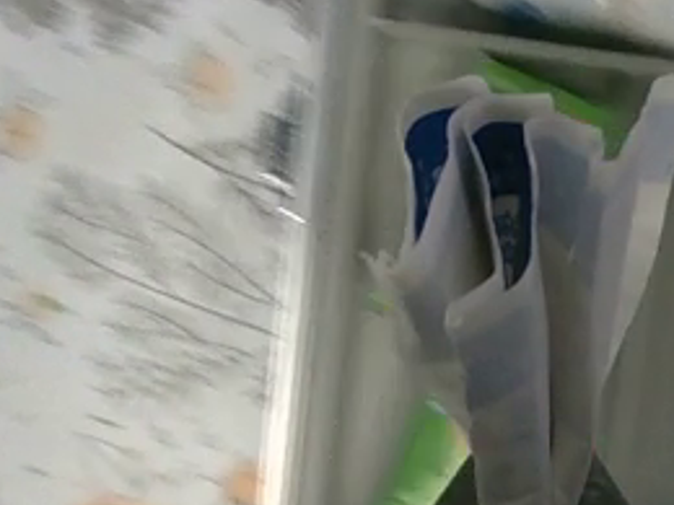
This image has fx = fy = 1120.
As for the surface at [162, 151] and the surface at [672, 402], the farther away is the surface at [162, 151].
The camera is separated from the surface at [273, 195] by 14.4 inches.
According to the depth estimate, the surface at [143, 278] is 14.8 inches from the camera.
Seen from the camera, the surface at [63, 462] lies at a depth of 15.2 inches.
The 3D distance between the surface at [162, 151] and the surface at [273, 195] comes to 1.5 inches.
